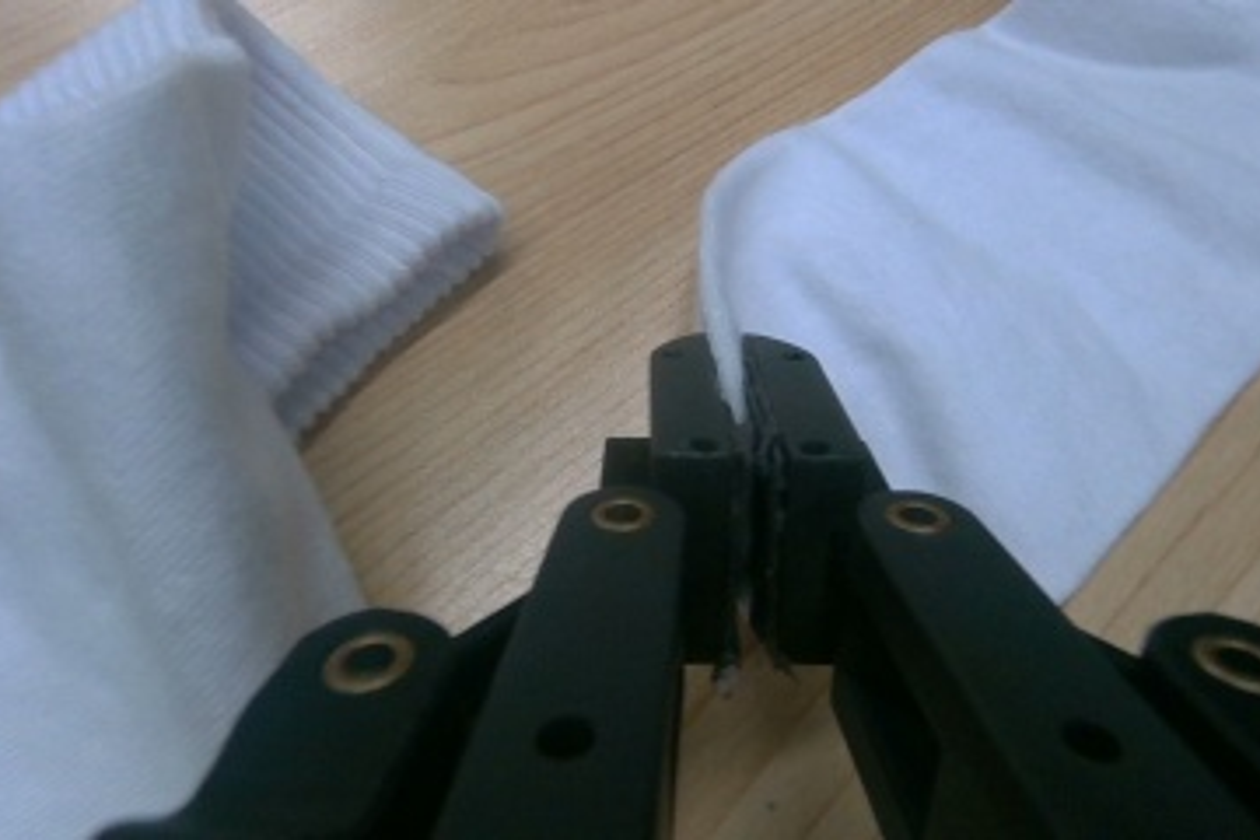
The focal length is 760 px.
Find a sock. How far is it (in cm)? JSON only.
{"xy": [1044, 239], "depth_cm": 12.4}
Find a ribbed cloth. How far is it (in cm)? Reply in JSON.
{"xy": [120, 642], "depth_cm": 9.6}
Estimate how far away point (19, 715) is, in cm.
9.7
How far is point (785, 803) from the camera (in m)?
0.098
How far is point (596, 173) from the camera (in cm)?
13.7
